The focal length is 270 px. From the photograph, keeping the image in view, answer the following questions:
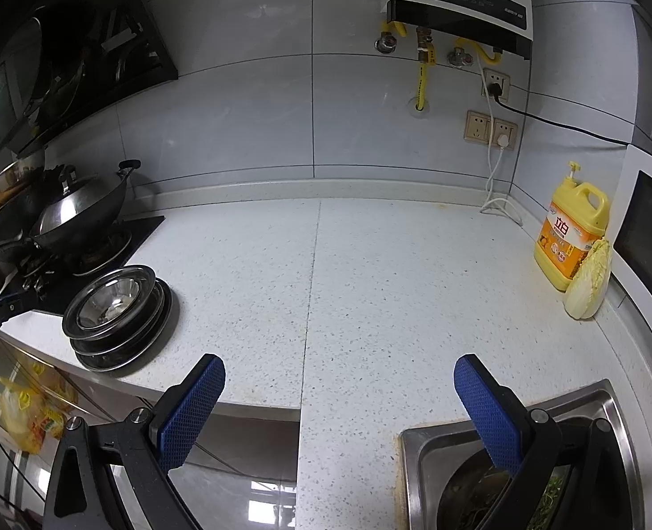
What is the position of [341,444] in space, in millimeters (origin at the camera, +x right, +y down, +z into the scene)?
(14, 175, 226)

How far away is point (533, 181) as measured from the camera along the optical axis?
539 millimetres

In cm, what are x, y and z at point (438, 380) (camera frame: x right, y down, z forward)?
(13.0, 13.4, 27.9)

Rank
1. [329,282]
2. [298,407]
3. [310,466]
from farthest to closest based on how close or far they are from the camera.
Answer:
[329,282] → [298,407] → [310,466]

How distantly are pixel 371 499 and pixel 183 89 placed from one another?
850mm

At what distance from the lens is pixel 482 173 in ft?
2.087

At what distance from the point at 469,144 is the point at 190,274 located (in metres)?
0.714

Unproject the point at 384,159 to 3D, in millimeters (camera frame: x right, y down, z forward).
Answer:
(144, -265, 641)

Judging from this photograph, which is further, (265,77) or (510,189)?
(510,189)

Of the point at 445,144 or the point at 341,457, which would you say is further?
the point at 445,144

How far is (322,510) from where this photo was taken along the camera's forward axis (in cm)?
17.0

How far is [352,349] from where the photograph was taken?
323mm

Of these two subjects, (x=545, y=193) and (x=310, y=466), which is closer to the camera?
(x=310, y=466)

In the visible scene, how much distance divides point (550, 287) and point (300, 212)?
57.2cm

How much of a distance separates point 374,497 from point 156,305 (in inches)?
14.14

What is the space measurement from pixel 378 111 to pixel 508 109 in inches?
13.00

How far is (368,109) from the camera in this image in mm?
569

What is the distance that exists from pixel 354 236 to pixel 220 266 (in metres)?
0.262

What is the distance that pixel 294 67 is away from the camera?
510 millimetres

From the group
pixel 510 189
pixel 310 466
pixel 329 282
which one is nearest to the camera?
pixel 310 466

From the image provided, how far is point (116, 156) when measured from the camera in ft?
2.001

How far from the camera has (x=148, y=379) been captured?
276 millimetres

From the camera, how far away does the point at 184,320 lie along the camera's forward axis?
362 millimetres
